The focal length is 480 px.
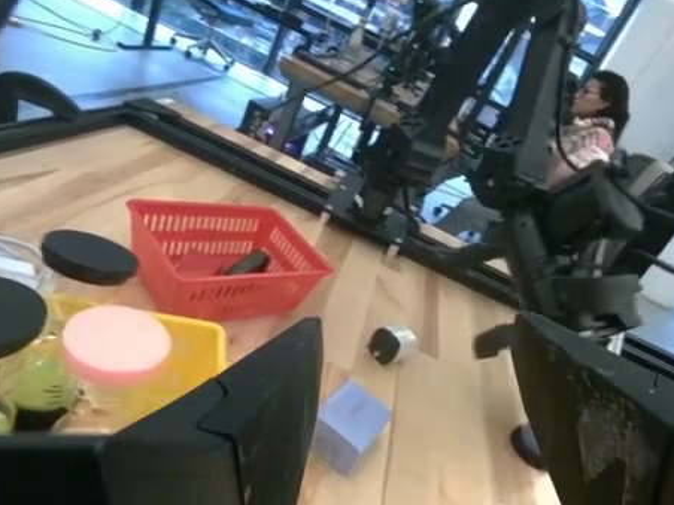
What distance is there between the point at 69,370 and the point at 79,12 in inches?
202.21

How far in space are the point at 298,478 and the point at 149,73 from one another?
4.354 meters

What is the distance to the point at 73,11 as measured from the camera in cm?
432.7

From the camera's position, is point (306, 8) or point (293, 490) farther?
point (306, 8)

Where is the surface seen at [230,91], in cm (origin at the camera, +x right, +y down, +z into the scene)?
(-94.3, -144.3, 442.1)

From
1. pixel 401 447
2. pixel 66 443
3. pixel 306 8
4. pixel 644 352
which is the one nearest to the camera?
pixel 66 443

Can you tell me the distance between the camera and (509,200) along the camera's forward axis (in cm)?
48.5

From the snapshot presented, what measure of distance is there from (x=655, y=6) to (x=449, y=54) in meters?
3.531

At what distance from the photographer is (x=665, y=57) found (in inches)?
124.64

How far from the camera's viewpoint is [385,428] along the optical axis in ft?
1.257

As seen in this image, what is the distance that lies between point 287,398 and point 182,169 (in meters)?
0.617

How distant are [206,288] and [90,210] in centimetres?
19.2

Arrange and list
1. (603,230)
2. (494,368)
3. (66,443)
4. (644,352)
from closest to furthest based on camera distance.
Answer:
(66,443) < (603,230) < (494,368) < (644,352)

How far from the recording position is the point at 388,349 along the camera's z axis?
0.450 m

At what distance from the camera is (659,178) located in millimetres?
597

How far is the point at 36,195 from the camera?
1.545 ft

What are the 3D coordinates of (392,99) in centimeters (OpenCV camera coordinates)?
(22.4, -60.4, 188.8)

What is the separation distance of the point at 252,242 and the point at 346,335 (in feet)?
0.453

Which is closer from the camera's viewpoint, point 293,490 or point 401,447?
point 293,490

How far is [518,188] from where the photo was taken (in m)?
0.470

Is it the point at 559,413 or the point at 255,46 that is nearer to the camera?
the point at 559,413

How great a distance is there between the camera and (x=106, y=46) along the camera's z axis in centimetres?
398.5

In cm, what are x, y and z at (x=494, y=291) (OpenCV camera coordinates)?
(23.2, 5.7, 69.2)
